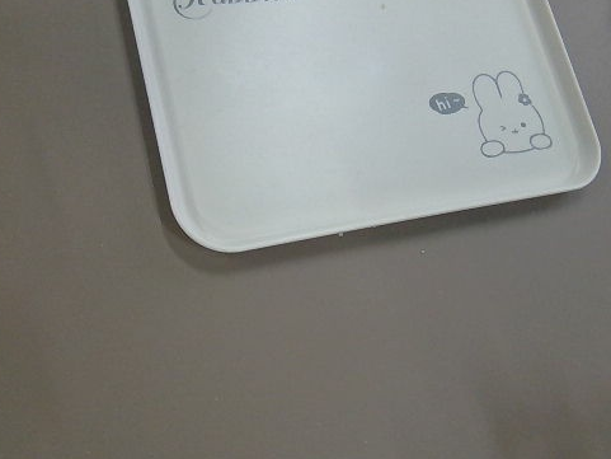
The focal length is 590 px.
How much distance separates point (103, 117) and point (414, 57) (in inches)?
8.53

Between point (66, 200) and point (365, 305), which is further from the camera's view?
point (365, 305)

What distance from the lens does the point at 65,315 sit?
31.3 cm

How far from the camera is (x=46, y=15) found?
1.175ft

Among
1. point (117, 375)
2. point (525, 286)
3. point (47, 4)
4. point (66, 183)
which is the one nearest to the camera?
point (117, 375)

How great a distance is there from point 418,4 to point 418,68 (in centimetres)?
5.2

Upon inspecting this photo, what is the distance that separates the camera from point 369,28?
16.53 inches

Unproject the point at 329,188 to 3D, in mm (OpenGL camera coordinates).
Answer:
(15, 26, -377)

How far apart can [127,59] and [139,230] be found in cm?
11.0

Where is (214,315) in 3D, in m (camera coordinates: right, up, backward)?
(-0.052, -0.049, -0.335)

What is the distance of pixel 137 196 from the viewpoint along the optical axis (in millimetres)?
342

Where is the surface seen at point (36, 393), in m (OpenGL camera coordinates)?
(-0.139, -0.085, -0.299)

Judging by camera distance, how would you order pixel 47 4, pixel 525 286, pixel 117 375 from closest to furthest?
1. pixel 117 375
2. pixel 47 4
3. pixel 525 286

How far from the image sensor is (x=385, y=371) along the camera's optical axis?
35.4 cm

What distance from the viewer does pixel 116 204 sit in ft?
1.11

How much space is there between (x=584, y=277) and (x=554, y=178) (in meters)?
0.07

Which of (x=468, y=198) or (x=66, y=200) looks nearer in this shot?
(x=66, y=200)

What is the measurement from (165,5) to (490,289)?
0.915 ft

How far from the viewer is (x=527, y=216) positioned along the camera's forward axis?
1.357 feet

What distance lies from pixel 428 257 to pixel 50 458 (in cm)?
24.8

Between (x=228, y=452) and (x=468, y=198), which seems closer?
(x=228, y=452)

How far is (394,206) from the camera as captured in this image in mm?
386

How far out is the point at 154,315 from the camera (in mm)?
326
